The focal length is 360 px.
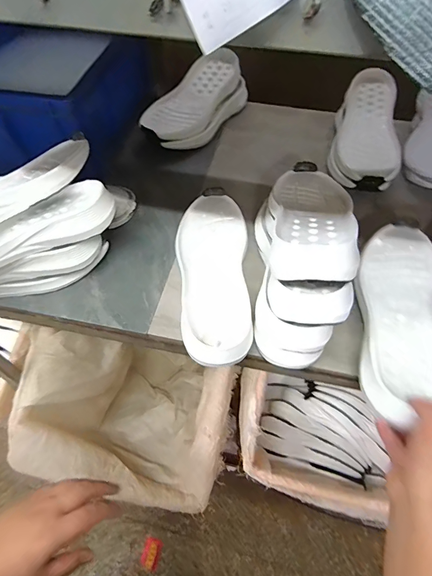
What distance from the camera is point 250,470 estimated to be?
0.776 m

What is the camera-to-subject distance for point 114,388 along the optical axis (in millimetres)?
1024

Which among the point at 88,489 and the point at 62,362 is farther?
the point at 62,362

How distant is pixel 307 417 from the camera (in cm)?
100.3

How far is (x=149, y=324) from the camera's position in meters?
0.492

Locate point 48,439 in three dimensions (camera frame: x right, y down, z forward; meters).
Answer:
(-0.385, 0.346, 0.830)

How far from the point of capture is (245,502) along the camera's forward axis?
1167 millimetres

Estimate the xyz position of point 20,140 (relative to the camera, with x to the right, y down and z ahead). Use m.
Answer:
(-0.324, -0.243, 0.600)

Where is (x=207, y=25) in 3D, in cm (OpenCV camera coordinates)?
(-0.4, -12.4, 17.2)

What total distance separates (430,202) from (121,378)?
85.7cm

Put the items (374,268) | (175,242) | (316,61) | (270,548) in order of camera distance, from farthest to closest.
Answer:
(270,548), (316,61), (175,242), (374,268)

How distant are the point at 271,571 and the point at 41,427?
2.675 ft

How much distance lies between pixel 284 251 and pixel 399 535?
268 mm

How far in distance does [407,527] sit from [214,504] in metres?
1.001

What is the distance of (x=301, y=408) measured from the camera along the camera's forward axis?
3.348 ft

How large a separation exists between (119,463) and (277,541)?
622 mm

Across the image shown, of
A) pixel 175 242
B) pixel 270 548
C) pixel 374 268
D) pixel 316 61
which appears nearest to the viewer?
pixel 374 268

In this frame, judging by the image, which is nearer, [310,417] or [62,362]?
[62,362]

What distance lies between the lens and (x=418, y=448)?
0.331 m

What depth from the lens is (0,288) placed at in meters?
0.483

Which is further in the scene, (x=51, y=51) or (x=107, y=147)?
(x=51, y=51)

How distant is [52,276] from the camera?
19.73 inches

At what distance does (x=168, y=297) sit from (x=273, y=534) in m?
1.004
